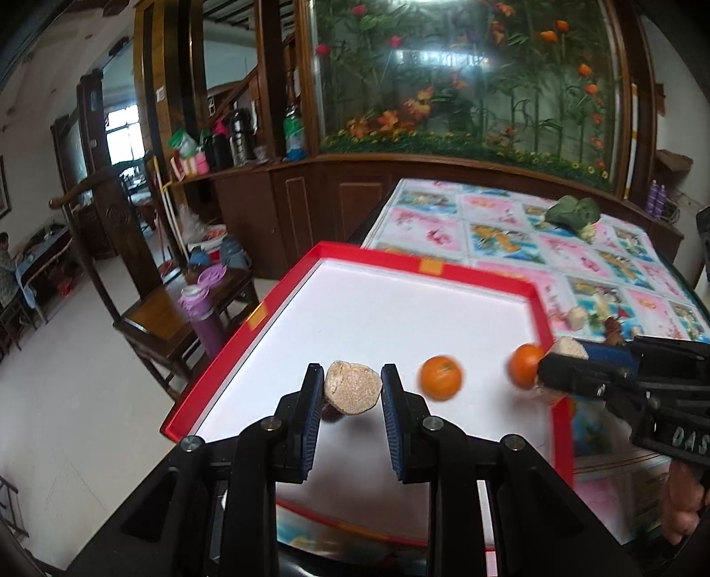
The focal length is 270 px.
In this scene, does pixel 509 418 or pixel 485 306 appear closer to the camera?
pixel 509 418

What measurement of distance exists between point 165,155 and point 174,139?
0.633 ft

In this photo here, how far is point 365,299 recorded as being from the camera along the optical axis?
0.28m

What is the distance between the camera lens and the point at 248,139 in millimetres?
1459

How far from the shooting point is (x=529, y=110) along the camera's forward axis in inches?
36.43

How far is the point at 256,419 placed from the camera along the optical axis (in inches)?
6.89

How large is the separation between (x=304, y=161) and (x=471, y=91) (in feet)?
3.15

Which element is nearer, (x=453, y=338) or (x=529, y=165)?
(x=453, y=338)

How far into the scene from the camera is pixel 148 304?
766mm

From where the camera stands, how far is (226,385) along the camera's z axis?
19.4cm

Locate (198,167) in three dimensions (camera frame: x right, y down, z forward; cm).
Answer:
(-96.4, -83.4, 137.3)

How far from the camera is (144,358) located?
81.6cm

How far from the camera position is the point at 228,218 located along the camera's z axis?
5.037 ft

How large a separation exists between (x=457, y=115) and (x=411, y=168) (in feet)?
1.29

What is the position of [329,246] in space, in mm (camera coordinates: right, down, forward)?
(-27, -65, 323)

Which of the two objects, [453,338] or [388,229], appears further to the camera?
[388,229]

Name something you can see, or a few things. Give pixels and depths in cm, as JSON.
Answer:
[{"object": "beige chunk", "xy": [353, 393], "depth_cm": 11.3}]

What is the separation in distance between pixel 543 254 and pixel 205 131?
2.11 m
